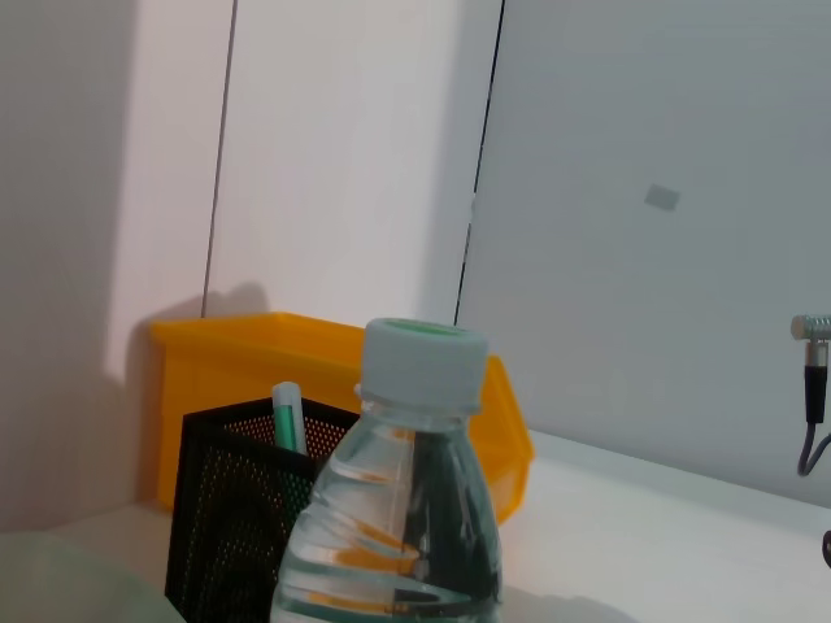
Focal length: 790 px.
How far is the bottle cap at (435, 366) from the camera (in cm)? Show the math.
Actual size ≈ 2.9 cm
Edge pixels: (363, 356), (484, 374)
Apparent size = √((484 − 363)² + (374 − 356)²) = 122 px
Distance = focal length × actual size ÷ apparent size = 790 × 2.9 ÷ 122 = 18.8 cm
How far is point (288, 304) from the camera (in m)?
0.633
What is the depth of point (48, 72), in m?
0.413
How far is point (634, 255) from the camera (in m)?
0.829
